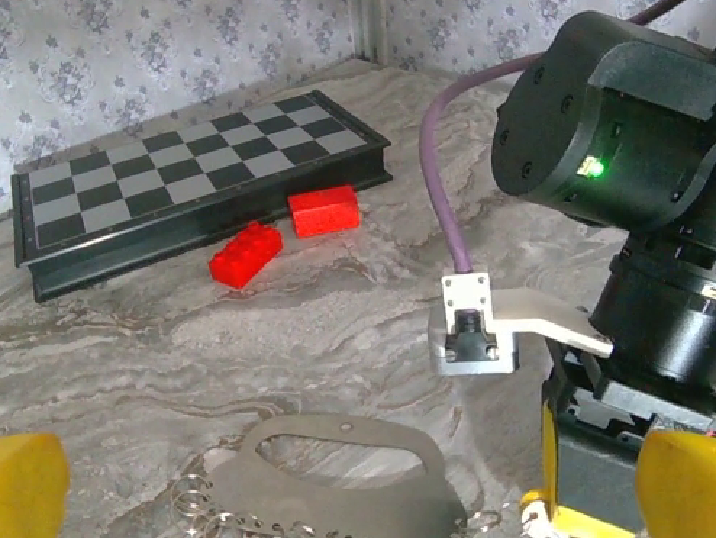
From this vantage point, how far off is pixel (567, 81)? I need it in cm. Answer in JSON.
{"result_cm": 19.7}
Pixel (418, 382) — depth? I need it in cm. Answer in JSON.
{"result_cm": 38.5}
Find the distance between pixel (445, 170) and the camera. I need it in cm. Answer in JSON.
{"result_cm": 59.8}
In this image, is pixel (196, 509) over 10 centimetres away from the camera? Answer in JSON.
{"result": true}
Can you estimate how far pixel (196, 509) is from pixel (58, 470)? I need it in cm. Answer in JSON.
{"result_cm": 25.8}
pixel (379, 443) or pixel (196, 22) nearer to camera
Answer in JSON.
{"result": "pixel (379, 443)"}
